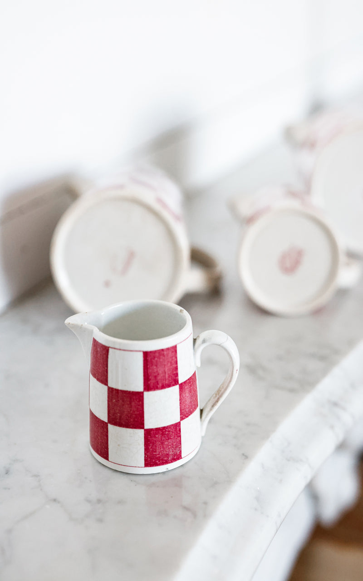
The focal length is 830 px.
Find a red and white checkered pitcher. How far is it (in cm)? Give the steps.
Position in the image: (147, 384)
Edges: (140, 301), (155, 471)
Apparent size = sqrt((155 - 140)**2 + (471 - 301)**2) = 171 px
True size ~ 10.8 cm
Distance from the camera = focal length * true size / apparent size = 830 * 10.8 / 171 = 52.4 cm
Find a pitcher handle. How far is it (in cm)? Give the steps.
Position in the image: (228, 377)
Edges: (203, 435), (219, 330)
Apparent size = sqrt((219 - 203)**2 + (435 - 330)**2) = 106 px
True size ~ 6.9 cm
Distance from the camera = focal length * true size / apparent size = 830 * 6.9 / 106 = 54.0 cm
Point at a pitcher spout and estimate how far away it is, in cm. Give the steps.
Position in the image: (83, 329)
Edges: (80, 312), (89, 363)
Apparent size = sqrt((89 - 80)**2 + (363 - 312)**2) = 52 px
True size ~ 3.3 cm
Distance from the camera = focal length * true size / apparent size = 830 * 3.3 / 52 = 52.7 cm
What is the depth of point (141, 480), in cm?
53.9
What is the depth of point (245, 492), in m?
0.535
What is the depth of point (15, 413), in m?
0.607
